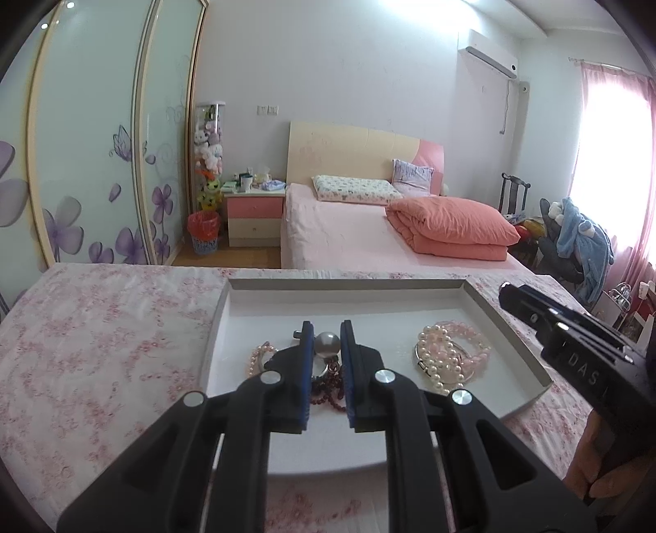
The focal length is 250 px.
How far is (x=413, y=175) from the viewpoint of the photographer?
81.36 inches

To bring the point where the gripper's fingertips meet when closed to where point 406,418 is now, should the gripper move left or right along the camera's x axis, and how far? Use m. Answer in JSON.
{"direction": "right", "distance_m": 0.021}

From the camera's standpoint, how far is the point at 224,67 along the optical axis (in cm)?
148.9

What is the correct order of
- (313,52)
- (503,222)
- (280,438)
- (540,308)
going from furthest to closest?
1. (313,52)
2. (503,222)
3. (280,438)
4. (540,308)

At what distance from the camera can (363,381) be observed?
0.077 meters

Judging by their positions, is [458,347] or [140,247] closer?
[458,347]

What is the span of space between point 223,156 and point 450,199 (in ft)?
5.961

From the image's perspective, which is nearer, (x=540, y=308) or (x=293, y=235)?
(x=540, y=308)

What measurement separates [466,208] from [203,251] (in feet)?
6.046

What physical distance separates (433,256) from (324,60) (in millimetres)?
1851

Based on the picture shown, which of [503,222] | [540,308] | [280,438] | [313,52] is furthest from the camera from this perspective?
[313,52]

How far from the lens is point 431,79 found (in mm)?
1792

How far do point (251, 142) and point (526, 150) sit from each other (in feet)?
10.006

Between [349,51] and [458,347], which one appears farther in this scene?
[349,51]

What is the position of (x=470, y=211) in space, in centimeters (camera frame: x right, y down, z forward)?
(78.9, -30.9, 120.2)

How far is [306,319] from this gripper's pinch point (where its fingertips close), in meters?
0.153

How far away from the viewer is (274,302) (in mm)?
287

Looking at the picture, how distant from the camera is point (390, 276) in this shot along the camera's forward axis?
1.261 feet

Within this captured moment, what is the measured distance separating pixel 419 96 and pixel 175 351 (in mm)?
2610

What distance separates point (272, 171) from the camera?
2064mm

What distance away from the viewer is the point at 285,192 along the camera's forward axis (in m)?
1.874

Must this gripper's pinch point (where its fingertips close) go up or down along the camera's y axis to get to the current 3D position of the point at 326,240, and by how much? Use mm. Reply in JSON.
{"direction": "up", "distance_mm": 166}

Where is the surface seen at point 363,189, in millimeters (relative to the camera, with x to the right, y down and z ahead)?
(270, -586, 1812)

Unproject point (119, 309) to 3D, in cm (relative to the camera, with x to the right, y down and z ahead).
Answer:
(-26.8, 5.4, 24.0)

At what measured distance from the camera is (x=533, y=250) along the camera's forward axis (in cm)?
183.0

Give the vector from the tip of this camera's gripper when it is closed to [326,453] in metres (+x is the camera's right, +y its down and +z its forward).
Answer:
(0.000, 0.104, 0.020)

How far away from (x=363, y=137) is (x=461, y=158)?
1.174 m
